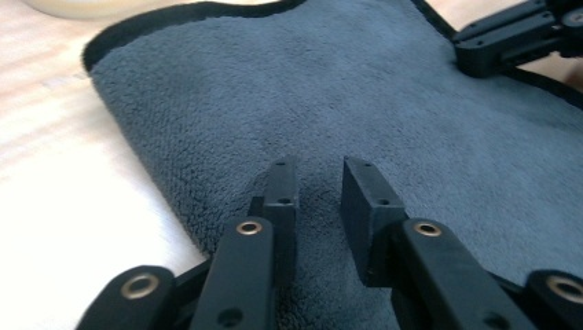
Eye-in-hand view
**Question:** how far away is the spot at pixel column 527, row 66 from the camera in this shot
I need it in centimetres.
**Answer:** 19.1

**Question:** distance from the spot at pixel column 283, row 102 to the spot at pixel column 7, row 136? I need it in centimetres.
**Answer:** 10.5

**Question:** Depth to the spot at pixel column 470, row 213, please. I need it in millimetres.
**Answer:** 104

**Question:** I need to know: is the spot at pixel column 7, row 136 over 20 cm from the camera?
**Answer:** No.

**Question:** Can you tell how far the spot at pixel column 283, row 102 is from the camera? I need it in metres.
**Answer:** 0.119

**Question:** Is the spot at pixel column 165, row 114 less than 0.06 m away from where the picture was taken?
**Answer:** No.

